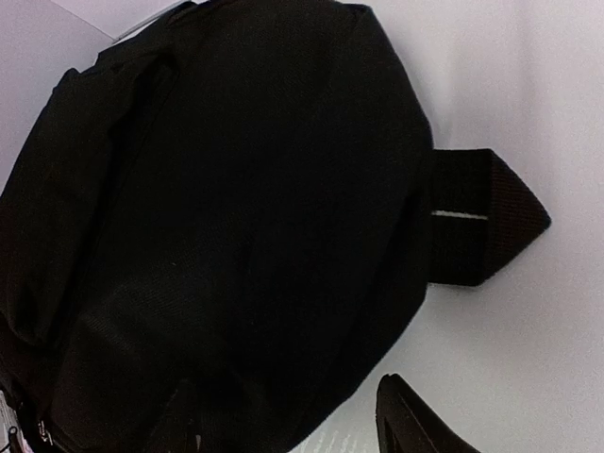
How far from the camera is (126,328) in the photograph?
4.58 inches

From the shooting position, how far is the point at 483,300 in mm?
104

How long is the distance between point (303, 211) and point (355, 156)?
1.13 inches

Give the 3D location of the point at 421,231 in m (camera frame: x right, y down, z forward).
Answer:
(0.048, 0.002, 0.118)

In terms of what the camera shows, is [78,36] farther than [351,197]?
Yes

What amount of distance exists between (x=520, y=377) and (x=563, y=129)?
99 mm

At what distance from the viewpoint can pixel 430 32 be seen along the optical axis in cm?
14.0

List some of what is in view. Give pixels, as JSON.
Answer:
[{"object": "bag", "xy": [235, 217]}]

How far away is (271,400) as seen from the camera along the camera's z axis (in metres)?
0.104

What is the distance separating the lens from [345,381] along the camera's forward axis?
0.363 feet

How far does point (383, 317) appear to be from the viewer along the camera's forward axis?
0.377ft

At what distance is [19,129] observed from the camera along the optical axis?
1.353 feet

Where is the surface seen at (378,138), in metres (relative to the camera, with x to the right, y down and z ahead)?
(0.032, -0.034, 0.119)

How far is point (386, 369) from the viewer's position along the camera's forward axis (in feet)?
0.385

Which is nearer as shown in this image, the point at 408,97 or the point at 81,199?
the point at 408,97

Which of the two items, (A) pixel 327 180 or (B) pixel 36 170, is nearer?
(A) pixel 327 180

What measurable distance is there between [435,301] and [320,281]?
0.046m

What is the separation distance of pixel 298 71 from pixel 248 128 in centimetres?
3.7
